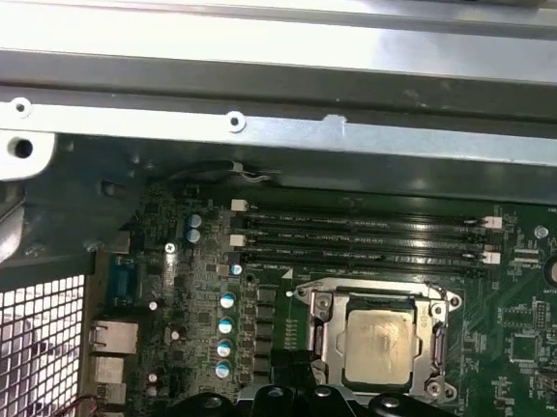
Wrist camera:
farthest of point [89, 379] and point [110, 4]: point [110, 4]
estimated depth of point [426, 194] (cm): 23
point [374, 150] camera distance (cm): 9
point [26, 256] depth (cm): 12
point [190, 411] depth (cm): 10
point [97, 179] depth (from camera) (cm): 14
